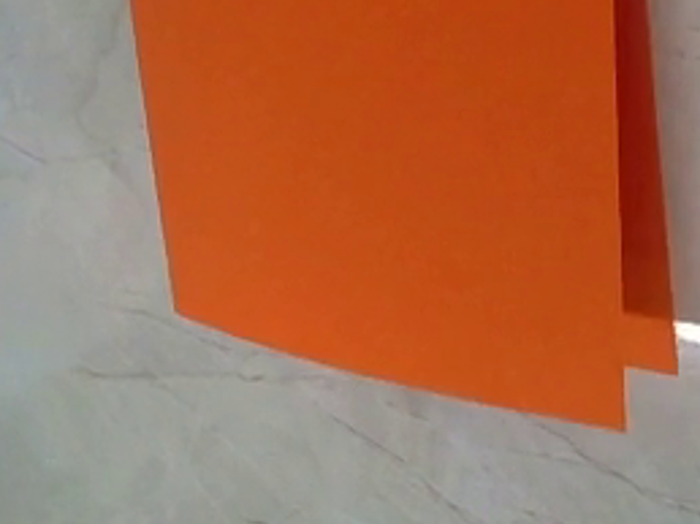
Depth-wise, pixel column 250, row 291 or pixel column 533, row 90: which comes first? pixel column 533, row 90
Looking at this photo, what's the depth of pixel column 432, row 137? approx. 0.162 m
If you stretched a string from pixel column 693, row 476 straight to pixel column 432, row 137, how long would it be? approx. 0.063 m
